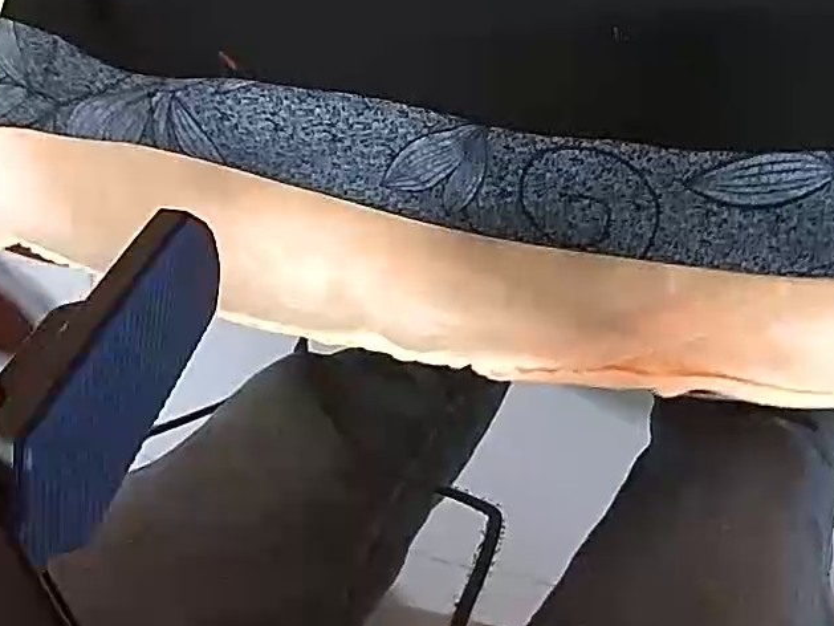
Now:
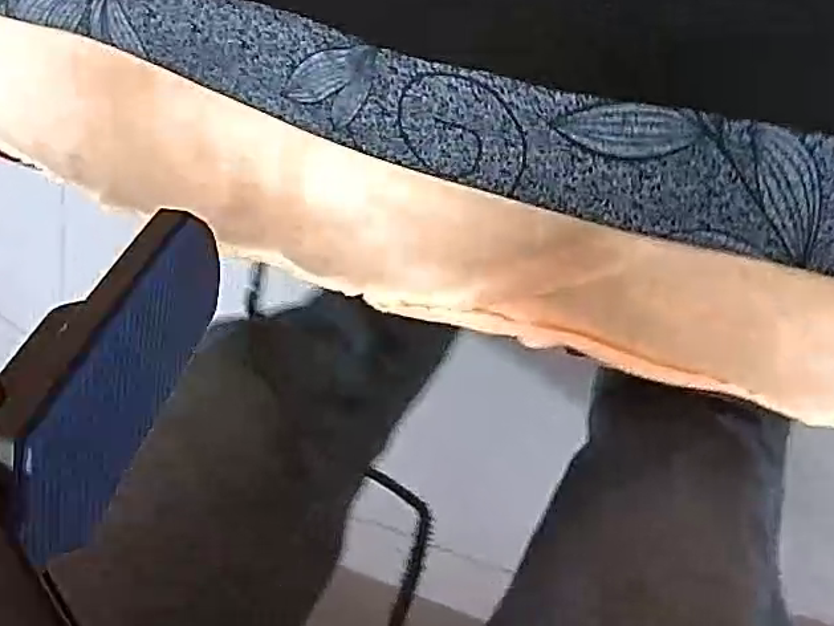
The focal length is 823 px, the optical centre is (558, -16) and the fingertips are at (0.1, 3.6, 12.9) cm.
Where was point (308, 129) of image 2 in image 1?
[416, 216]
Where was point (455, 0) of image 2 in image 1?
[520, 57]
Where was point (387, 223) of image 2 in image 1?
[511, 296]
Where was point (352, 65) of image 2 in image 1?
[459, 147]
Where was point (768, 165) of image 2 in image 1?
out of view
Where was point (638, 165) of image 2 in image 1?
[775, 210]
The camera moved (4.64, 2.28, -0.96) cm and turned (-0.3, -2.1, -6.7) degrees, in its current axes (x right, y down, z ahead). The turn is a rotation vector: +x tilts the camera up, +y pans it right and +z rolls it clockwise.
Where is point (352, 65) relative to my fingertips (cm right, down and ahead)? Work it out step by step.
Match in image 1: (459, 147)
Lens distortion: small
Without the rotation = (459, 147) rotated by (0.3, 2.1, 6.7) degrees = (472, 131)
Shift in x = 472 - 352 = 120 px
Pixels from centre = 472 - 558 = -86 px
Depth = (focal length * move right - pixels from centre * move ahead) / shift = (823 * 4.64 - (-86) * (-0.96)) / 120 = (3818.72 - 82.56) / 120 = 3736.16 / 120 = 31.1 cm
Right of the camera ≈ -8.0 cm
Down from the camera ≈ 3.2 cm
Offset = (right, down, depth) - fingertips = (-8.0, 3.2, 31.1) - (0.1, 3.6, 12.9) = (-8.1, -0.4, 18.2) cm
Is that point where the fingertips would close? no
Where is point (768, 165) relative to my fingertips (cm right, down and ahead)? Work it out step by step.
Match in image 1: out of view, so can't triangulate
Estimated depth ≈ 26.7 cm
Right of the camera ≈ 7.1 cm
Down from the camera ≈ 6.1 cm
Offset = (right, down, depth) - fingertips = (7.1, 6.1, 26.7) - (0.1, 3.6, 12.9) = (7.0, 2.5, 13.8) cm
Is that point where the fingertips would close? no
